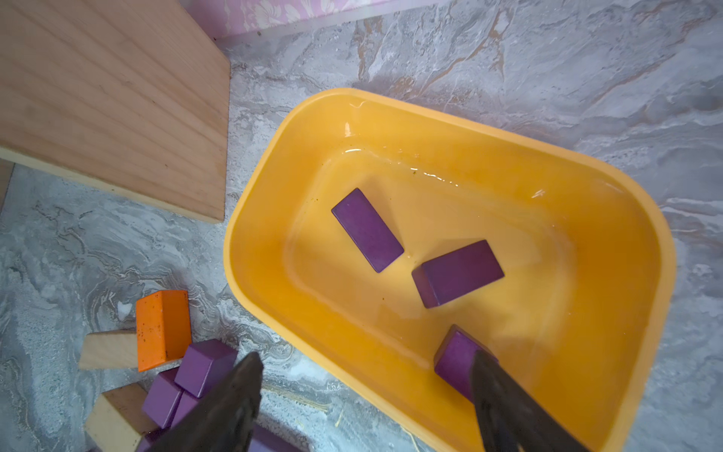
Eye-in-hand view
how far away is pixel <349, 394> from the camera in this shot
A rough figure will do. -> 20 centimeters
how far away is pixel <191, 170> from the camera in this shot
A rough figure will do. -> 24 centimeters
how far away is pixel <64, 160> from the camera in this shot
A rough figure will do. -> 15 centimeters
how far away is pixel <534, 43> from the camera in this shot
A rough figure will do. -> 23 centimeters
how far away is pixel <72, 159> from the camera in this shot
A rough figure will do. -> 15 centimeters
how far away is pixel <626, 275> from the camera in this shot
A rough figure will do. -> 14 centimeters
